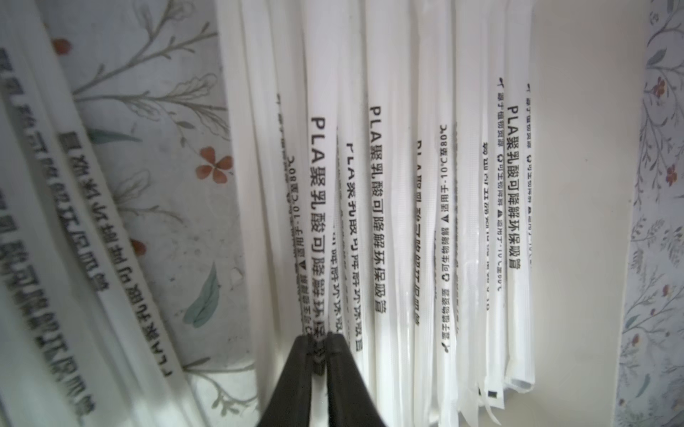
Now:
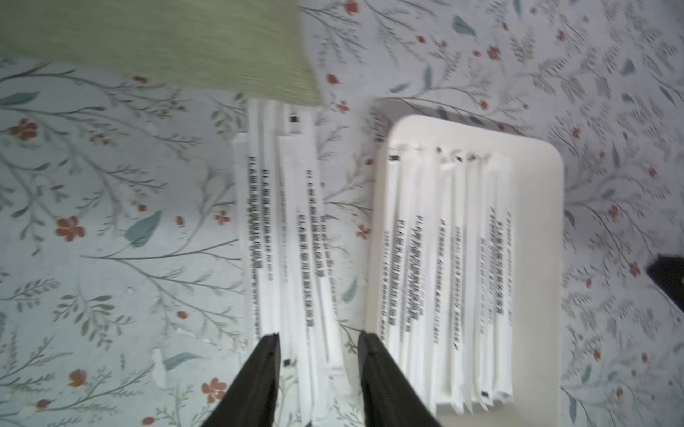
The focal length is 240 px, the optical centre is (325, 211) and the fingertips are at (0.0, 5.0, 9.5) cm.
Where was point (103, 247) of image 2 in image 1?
out of view
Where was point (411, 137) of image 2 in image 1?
out of view
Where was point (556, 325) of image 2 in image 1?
[620, 271]
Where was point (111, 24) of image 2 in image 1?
out of view
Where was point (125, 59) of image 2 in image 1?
out of view
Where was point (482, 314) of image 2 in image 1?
[487, 279]
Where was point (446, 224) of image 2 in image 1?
[427, 124]
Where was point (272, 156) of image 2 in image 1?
out of view
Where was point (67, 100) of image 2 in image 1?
out of view
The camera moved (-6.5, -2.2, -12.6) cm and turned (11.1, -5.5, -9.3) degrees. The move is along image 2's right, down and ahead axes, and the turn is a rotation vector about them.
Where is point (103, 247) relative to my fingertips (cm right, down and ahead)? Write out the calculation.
In image 1: out of view, so can't triangulate
Depth ≈ 18.1 cm
Right of the camera ≈ -16.8 cm
Down from the camera ≈ 2.5 cm
Offset = (right, down, depth) − fingertips = (-16.8, 2.5, 18.1) − (0.0, 5.0, 9.5) = (-16.8, -2.5, 8.6) cm
Is that point where the fingertips would close? no
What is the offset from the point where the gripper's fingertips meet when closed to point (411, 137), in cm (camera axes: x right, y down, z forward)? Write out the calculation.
In image 1: out of view, so can't triangulate
Depth ≈ 22.0 cm
Right of the camera ≈ 7.9 cm
Down from the camera ≈ -6.4 cm
Offset = (right, down, depth) − fingertips = (7.9, -6.4, 22.0) − (0.0, 5.0, 9.5) = (7.9, -11.4, 12.5) cm
Is that point where the fingertips would close? no
